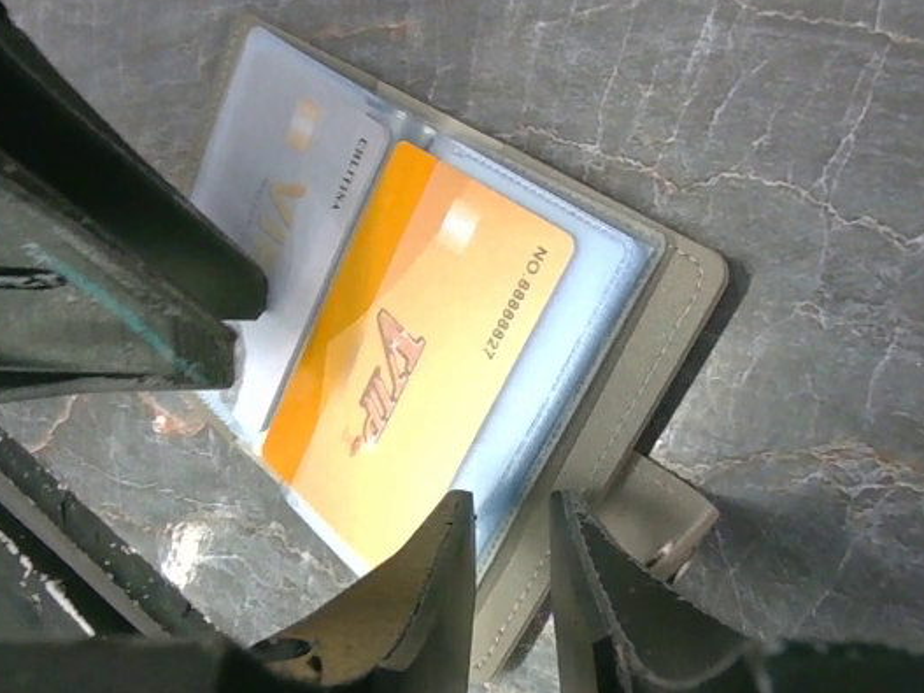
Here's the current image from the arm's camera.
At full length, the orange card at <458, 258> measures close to 8.4 centimeters.
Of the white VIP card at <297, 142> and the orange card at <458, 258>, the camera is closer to the orange card.
